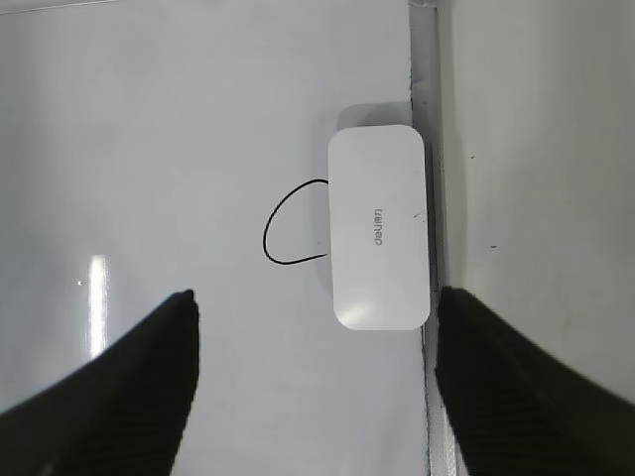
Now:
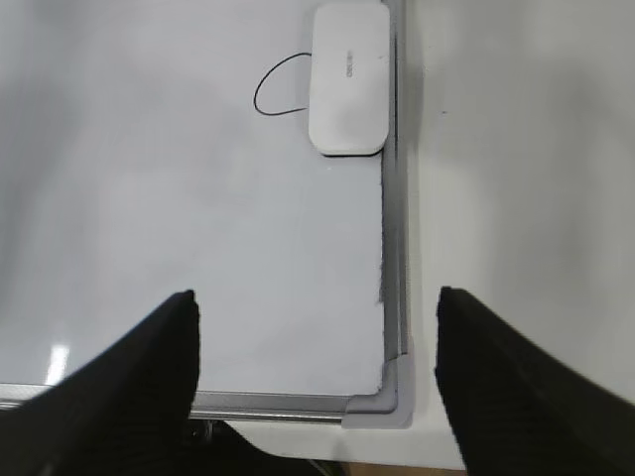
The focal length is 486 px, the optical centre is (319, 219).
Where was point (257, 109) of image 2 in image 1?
[267, 255]
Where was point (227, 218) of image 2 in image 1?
[249, 391]
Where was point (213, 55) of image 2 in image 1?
[208, 183]
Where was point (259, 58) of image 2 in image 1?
[264, 186]
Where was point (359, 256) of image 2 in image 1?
[399, 437]
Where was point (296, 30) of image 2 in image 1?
[305, 146]
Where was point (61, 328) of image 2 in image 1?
out of view
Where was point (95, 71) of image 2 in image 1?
[71, 208]
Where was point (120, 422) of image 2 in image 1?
on the gripper
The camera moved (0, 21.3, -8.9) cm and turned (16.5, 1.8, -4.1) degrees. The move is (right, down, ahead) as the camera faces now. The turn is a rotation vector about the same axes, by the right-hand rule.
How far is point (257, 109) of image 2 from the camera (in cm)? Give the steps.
Match in image 1: (267, 255)
Lens distortion: small
Corrected for the turn = (267, 255) rotated by (-16.5, -1.8, 4.1) degrees = (240, 399)
Disparity in y = 399 - 109 = 290 px
Pixels from centre = 399 - 219 = 180 px
Depth = (focal length · move down - pixels from centre · move ahead) / disparity = (486 · 21.3 - 180 · (-8.9)) / 290 = (10351.8 - (-1602)) / 290 = 11953.8 / 290 = 41.2 cm
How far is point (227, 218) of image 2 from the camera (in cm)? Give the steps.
Match in image 1: (249, 391)
Lens distortion: small
Corrected for the turn = (249, 391) rotated by (-16.5, -1.8, 4.1) degrees = (201, 566)
Disparity in y = 566 - 218 = 348 px
Pixels from centre = 566 - 219 = 347 px
Depth = (focal length · move down - pixels from centre · move ahead) / disparity = (486 · 21.3 - 347 · (-8.9)) / 348 = (10351.8 - (-3088.3)) / 348 = 13440.1 / 348 = 38.6 cm
